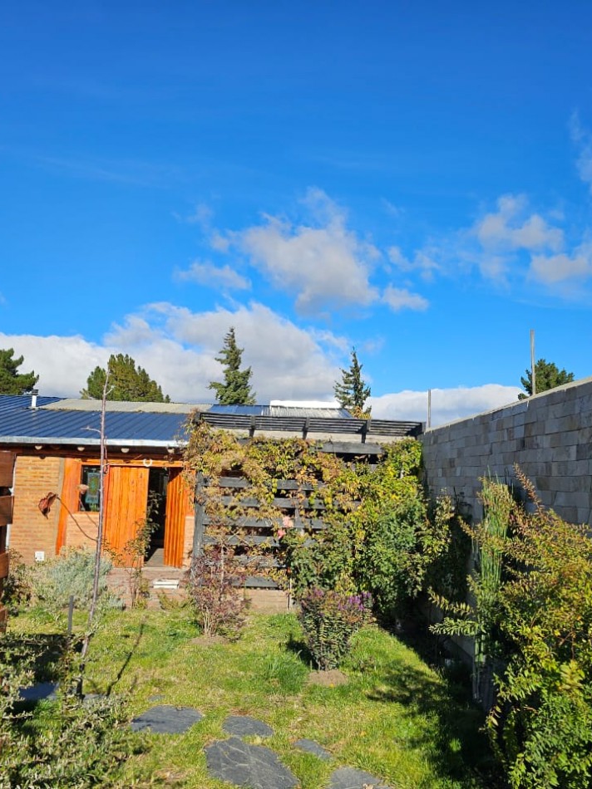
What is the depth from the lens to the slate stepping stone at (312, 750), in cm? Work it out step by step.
Opposite edges: (294, 742), (331, 756)
Physical span parallel to the image plane ≈ 31.5 cm
Apparent span = sqrt((331 - 294)^2 + (756 - 742)^2) = 40 px
Focal length ≈ 550 px
Depth = focal length * physical span / apparent span = 550 * 31.5 / 40 = 433.1 cm
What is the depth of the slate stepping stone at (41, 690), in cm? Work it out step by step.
Opposite edges: (19, 695), (59, 688)
Physical span parallel to the image plane ≈ 35.7 cm
Apparent span = sqrt((59 - 19)^2 + (695 - 688)^2) = 41 px
Depth = focal length * physical span / apparent span = 550 * 35.7 / 41 = 478.9 cm
